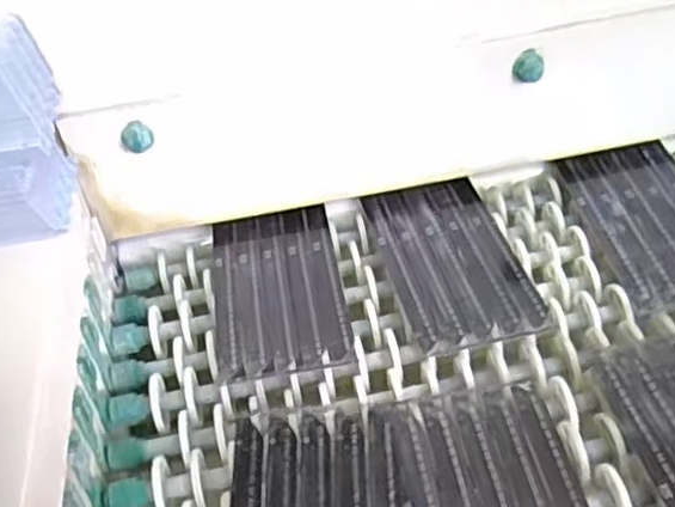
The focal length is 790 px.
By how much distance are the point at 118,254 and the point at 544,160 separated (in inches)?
15.02

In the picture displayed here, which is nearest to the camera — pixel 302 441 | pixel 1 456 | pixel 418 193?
pixel 1 456

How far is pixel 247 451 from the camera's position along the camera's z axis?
462mm

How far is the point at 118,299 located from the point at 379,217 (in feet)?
0.733

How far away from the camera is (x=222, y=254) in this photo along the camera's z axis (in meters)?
0.636

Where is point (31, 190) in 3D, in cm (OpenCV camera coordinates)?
(-19.8, -4.1, 50.8)

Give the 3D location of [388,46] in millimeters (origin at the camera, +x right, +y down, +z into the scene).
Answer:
(47, -191, 726)

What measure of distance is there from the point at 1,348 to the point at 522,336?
338 millimetres

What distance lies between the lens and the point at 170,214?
0.648 meters

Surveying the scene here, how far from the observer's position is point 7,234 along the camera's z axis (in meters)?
0.506

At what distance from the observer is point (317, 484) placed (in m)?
0.448

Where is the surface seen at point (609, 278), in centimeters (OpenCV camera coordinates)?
(20.3, 1.8, 58.7)

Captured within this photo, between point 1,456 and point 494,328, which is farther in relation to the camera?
point 494,328

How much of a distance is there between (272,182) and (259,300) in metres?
0.134

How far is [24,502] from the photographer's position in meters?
0.373

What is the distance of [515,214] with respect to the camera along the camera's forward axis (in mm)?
667

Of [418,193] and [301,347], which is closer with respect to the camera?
[301,347]

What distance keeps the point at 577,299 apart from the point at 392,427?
0.186 metres

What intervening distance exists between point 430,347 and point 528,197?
0.191m

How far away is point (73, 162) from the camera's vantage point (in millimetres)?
584

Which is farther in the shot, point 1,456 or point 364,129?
point 364,129

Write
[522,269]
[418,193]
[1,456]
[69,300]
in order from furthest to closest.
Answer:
[418,193], [522,269], [69,300], [1,456]

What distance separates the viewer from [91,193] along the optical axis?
0.614 meters
